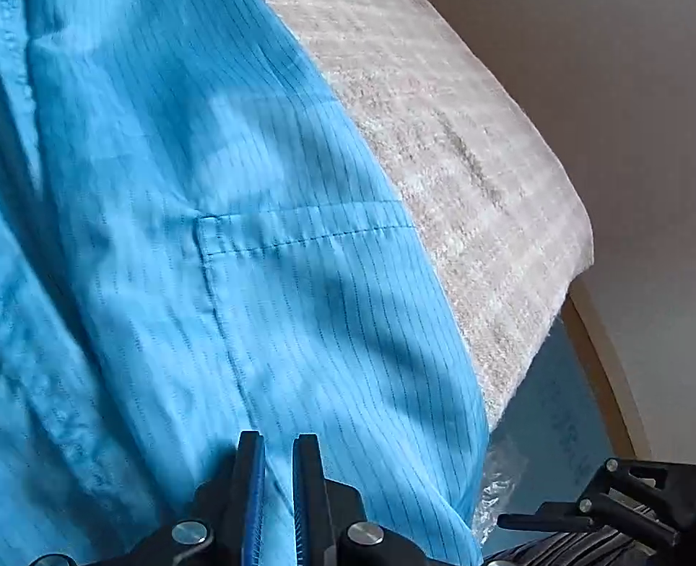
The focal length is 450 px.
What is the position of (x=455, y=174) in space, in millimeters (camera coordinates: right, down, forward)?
(85, -85, 333)

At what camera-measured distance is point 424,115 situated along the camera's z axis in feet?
1.12

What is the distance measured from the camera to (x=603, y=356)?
43.90 inches

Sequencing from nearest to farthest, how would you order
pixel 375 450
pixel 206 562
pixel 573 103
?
1. pixel 206 562
2. pixel 375 450
3. pixel 573 103

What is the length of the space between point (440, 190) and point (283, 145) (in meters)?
0.16

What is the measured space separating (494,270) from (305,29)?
0.762ft

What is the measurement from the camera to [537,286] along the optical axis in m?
0.35

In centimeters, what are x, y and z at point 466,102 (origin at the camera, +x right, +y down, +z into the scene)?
(12.1, -17.8, 40.2)

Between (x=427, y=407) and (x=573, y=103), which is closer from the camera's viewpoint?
(x=427, y=407)

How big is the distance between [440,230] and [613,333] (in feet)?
3.42

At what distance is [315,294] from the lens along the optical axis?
16.2 cm

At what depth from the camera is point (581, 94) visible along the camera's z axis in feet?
2.81

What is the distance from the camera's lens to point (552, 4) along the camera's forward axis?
783 mm

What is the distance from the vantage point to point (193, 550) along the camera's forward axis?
69 millimetres

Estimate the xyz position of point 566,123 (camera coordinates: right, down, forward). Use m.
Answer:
(0.528, -0.387, 0.916)

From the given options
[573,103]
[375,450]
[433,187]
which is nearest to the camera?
[375,450]

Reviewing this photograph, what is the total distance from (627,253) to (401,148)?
0.93 m

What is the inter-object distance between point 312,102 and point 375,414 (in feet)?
0.45

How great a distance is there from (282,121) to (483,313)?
18.2 centimetres

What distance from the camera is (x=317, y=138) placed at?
0.613 ft

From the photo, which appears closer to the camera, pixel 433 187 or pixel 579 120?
pixel 433 187

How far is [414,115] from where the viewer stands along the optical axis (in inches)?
13.16

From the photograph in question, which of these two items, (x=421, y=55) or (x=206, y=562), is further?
(x=421, y=55)
